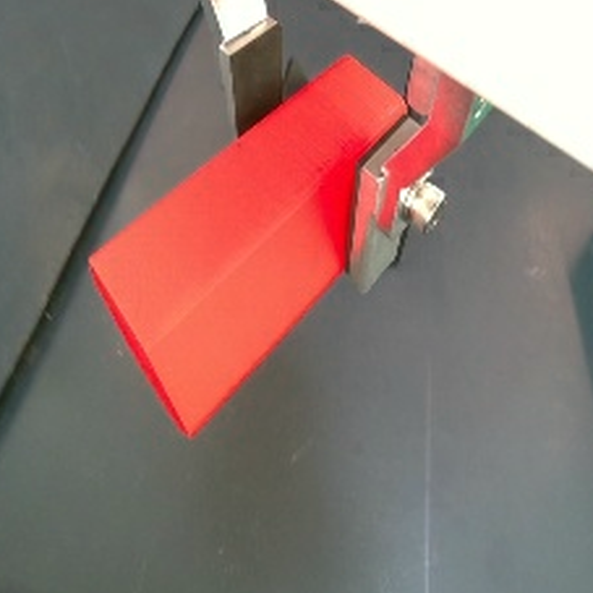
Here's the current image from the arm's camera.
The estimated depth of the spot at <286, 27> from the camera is 42 centimeters.
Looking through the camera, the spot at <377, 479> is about 23 centimeters away.
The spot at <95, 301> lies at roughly 27 centimeters from the camera.
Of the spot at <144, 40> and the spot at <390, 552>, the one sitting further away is the spot at <144, 40>.
